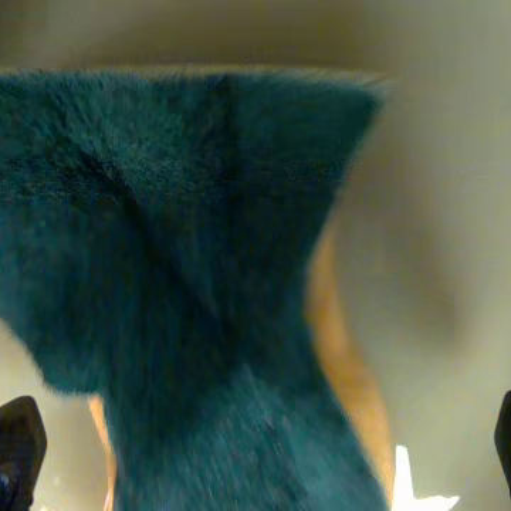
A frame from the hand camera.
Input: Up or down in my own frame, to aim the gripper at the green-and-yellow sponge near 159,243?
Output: Up.
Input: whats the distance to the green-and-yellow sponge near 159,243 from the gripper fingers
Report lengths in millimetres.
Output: Approx. 43 millimeters.
